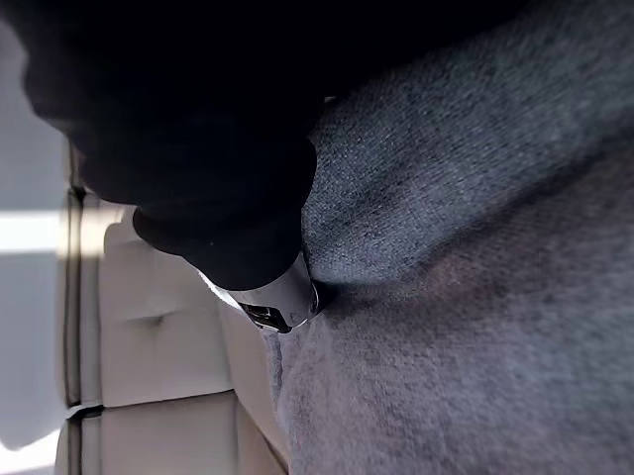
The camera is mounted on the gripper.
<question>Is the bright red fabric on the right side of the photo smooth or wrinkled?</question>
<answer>The fabric is grey, not red; it is wrinkled.</answer>
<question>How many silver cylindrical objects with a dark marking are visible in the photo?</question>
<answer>There is one such object visible.</answer>
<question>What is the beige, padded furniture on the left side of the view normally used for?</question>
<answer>Sitting or reclining</answer>
<question>Please report the distance between the lens and the cushion near [446, 298]. Use mm.</question>
<answer>64 millimetres</answer>
